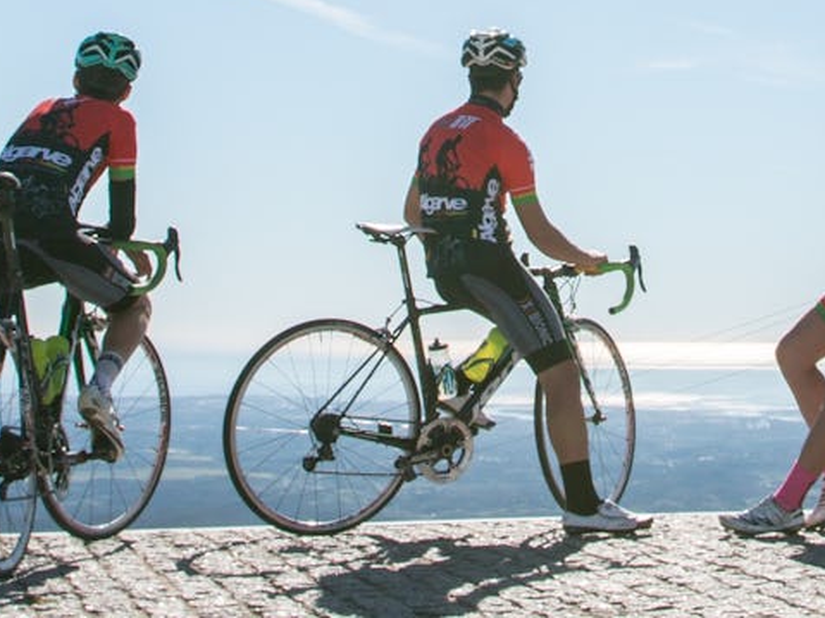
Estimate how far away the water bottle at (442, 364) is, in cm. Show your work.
Opposite edges: (437, 338), (449, 397)
Physical size ≈ 27.6 cm
Apparent size = √((449 − 437)² + (397 − 338)²) = 60 px
Focal length ≈ 1530 px
Distance = focal length × physical size / apparent size = 1530 × 27.6 / 60 = 703.8 cm
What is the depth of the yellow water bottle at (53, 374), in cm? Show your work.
Opposite edges: (53, 335), (52, 405)
Physical size ≈ 28.4 cm
Apparent size = √((53 − 52)² + (405 − 335)²) = 70 px
Distance = focal length × physical size / apparent size = 1530 × 28.4 / 70 = 620.7 cm
